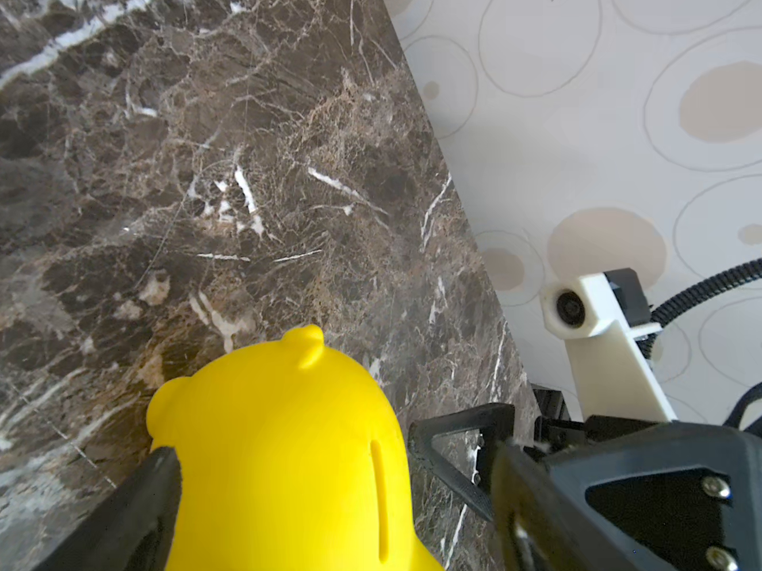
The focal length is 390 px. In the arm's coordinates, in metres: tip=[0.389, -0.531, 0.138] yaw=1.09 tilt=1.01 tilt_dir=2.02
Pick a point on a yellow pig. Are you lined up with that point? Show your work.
Yellow pig: at (295, 461)
Spot straight below the gripper: (255, 448)
Error right in the picture ≈ 0.010 m
Error up in the picture ≈ -0.004 m
Picture right, in the arm's axes = (cos(yaw), sin(yaw)) = (cos(1.09), sin(1.09)) = (0.462, 0.887)
Picture up, in the arm's axes = (-sin(yaw), cos(yaw)) = (-0.887, 0.462)
Move = error right · picture right + error up · picture up = 0.010 · (0.462, 0.887) + (-0.004) · (-0.887, 0.462) = (0.008, 0.007) m
New position = tip + move = (0.389, -0.531) + (0.008, 0.007) = (0.397, -0.524) m
Length of the move = √(0.008² + 0.007²) = 0.011 m
Lined up (within 0.02 m)? 0.011 < 0.02, so yes
